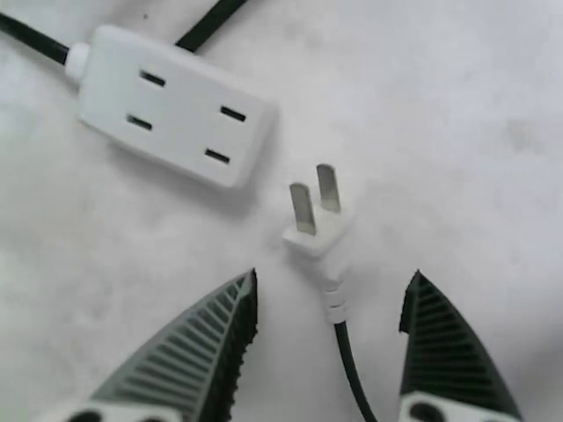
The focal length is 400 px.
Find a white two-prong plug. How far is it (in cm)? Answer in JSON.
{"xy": [318, 237], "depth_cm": 13.4}
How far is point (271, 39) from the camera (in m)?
0.120
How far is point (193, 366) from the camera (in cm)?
8.8
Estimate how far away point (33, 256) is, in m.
0.144
